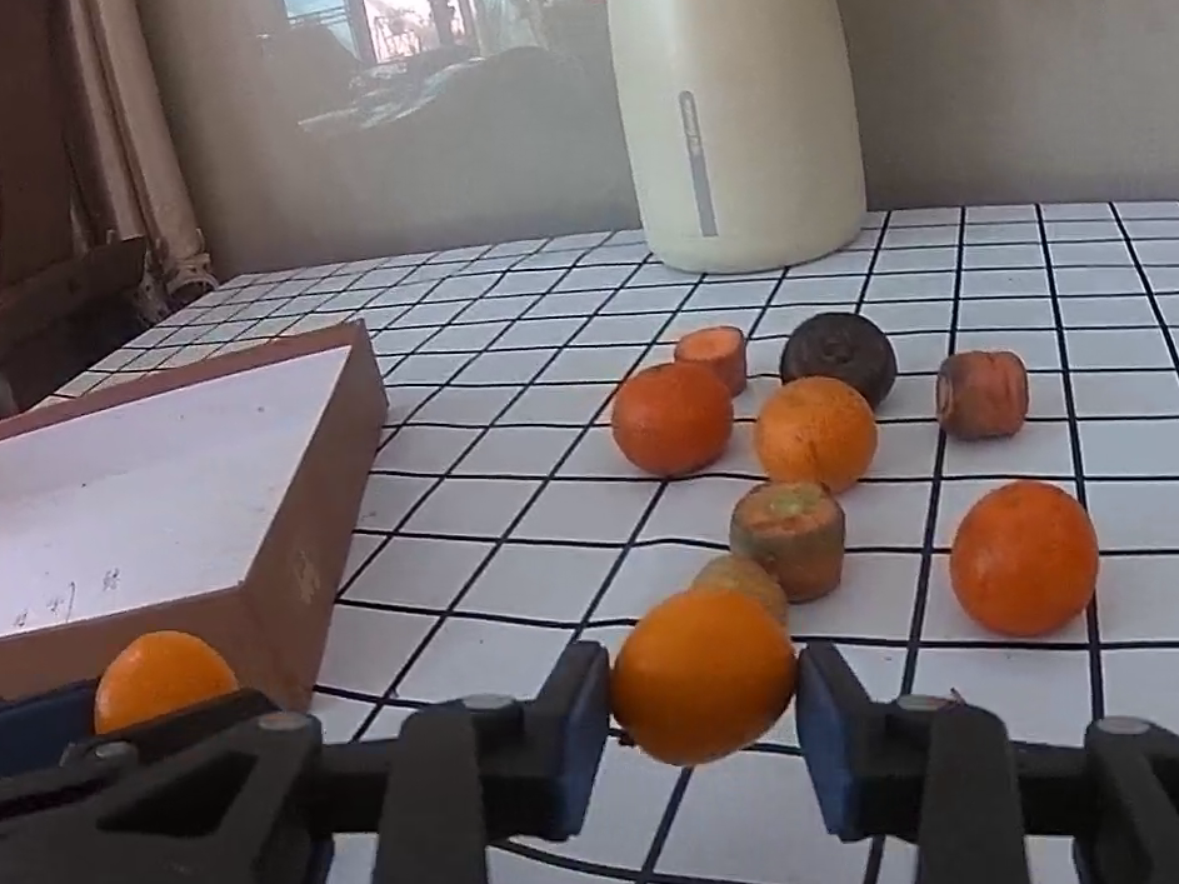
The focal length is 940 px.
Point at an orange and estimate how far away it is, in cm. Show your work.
Location: (702, 679)
Opposite edges: (636, 743), (767, 612)
Size in pixels = √((767 − 636)² + (743 − 612)²) = 185 px
Physical size ≈ 2.6 cm
Distance from the camera = focal length × physical size / size in pixels = 940 × 2.6 / 185 = 13.2 cm
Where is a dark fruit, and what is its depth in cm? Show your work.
Location: (834, 346)
Opposite edges: (789, 339), (897, 370)
Size in pixels = √((897 − 789)² + (370 − 339)²) = 112 px
Physical size ≈ 4.1 cm
Distance from the camera = focal length × physical size / size in pixels = 940 × 4.1 / 112 = 34.4 cm
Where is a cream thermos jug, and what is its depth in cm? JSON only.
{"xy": [723, 3], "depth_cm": 43.6}
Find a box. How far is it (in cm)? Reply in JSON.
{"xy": [195, 499], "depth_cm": 36.5}
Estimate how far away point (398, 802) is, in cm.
7.3
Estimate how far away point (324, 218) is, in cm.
73.0
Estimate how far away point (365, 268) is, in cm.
66.6
